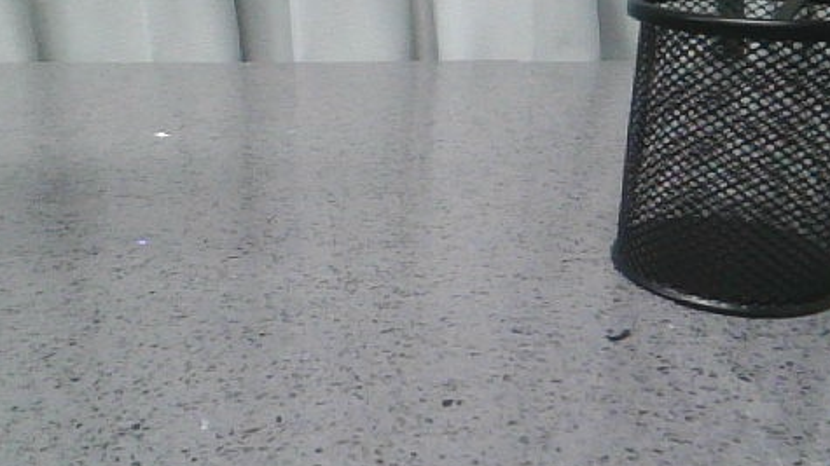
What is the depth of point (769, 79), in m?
0.26
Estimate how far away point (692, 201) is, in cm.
28.0
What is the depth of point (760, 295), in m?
0.28
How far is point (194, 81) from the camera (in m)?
0.68
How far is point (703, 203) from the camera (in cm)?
27.9
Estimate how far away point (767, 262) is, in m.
0.28
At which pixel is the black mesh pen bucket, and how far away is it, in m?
(753, 109), 0.261 m
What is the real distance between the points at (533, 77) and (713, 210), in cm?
41.5
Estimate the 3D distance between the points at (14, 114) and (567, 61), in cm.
44.1
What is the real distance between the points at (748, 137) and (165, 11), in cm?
51.0
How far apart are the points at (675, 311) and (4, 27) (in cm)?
58.0
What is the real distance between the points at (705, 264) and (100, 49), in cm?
57.4
